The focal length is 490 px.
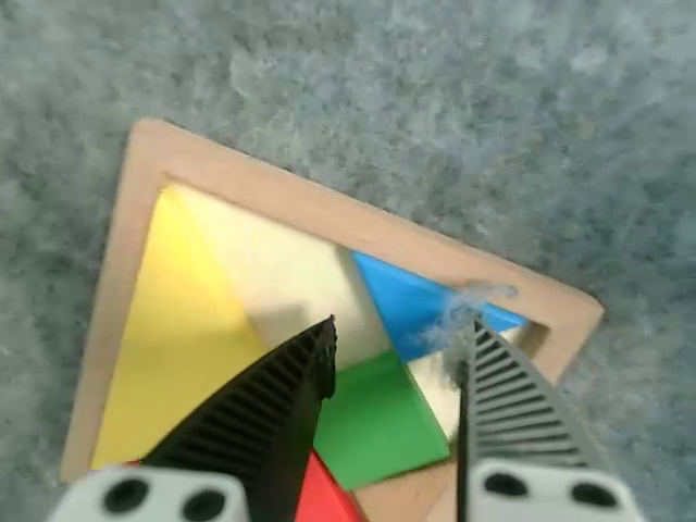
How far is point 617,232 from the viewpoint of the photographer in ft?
0.397

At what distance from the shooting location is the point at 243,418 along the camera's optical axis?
94 millimetres

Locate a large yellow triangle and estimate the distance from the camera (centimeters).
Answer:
(174, 348), 13.5 centimeters

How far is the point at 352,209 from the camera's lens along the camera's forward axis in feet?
0.379

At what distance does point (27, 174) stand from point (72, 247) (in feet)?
0.070

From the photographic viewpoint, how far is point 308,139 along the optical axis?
0.387 ft

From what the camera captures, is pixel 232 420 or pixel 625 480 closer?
pixel 232 420

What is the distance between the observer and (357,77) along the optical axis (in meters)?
0.111

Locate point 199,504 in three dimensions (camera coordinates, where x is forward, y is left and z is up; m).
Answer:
(0.074, 0.022, -0.036)

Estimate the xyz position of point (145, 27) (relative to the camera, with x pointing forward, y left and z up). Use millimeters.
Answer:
(111, 45, 53)

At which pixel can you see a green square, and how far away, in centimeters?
(375, 424), 13.9 centimeters

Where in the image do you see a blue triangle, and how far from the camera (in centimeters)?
(402, 305), 12.5 centimeters

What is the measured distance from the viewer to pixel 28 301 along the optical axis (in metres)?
0.143

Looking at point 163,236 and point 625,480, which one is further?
point 625,480

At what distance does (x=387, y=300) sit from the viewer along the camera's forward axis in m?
0.125

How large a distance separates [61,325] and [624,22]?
0.164 m

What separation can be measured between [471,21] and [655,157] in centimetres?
5.3

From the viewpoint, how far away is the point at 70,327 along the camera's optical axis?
14.5 cm
